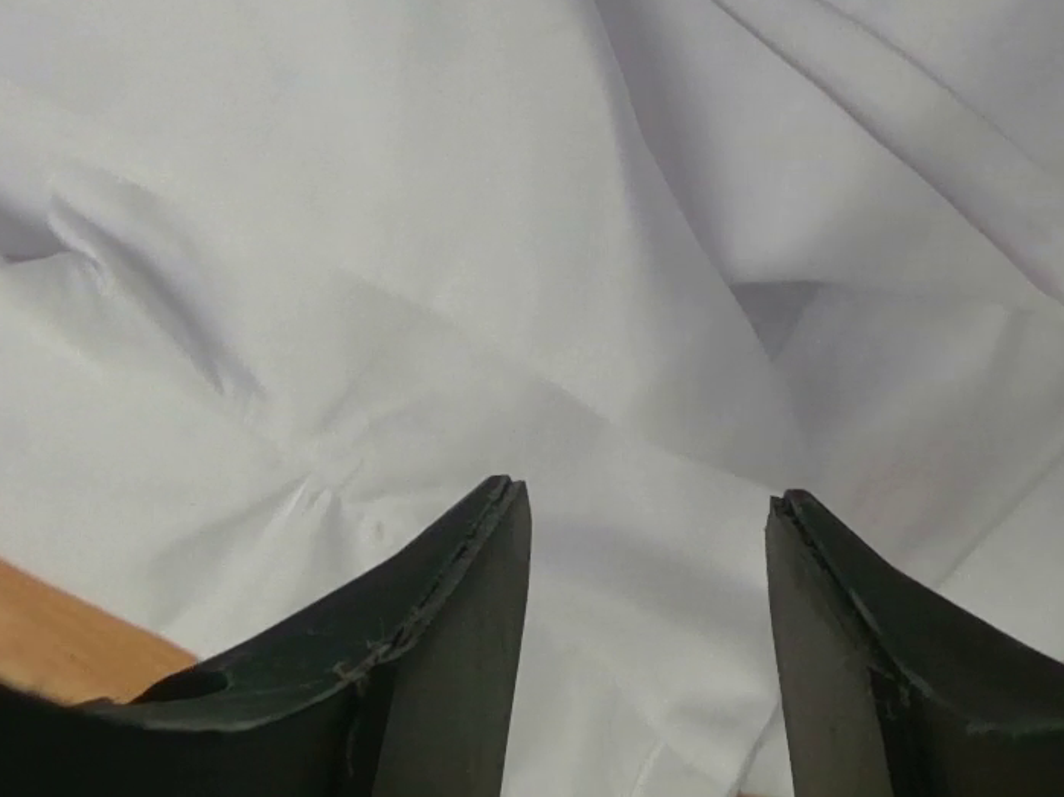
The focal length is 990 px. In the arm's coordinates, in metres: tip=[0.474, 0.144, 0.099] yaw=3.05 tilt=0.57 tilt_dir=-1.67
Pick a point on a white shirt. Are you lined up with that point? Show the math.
White shirt: at (374, 188)
Going straight down, the gripper lands at: (648, 351)
Error right in the picture ≈ -0.061 m
Error up in the picture ≈ 0.038 m
Picture right, in the arm's axes = (cos(yaw), sin(yaw)) = (cos(3.05), sin(3.05)) = (-0.996, 0.091)
Picture up, in the arm's axes = (-sin(yaw), cos(yaw)) = (-0.091, -0.996)
Move = error right × picture right + error up × picture up = -0.061 × (-0.996, 0.091) + 0.038 × (-0.091, -0.996) = (0.057, -0.043) m
Target = tip + move = (0.474, 0.144) + (0.057, -0.043) = (0.531, 0.101) m
Distance to move = √(0.057² + (-0.043)²) = 0.071 m
Lined up (within 0.02 m)? 0.071 ≥ 0.02, so no
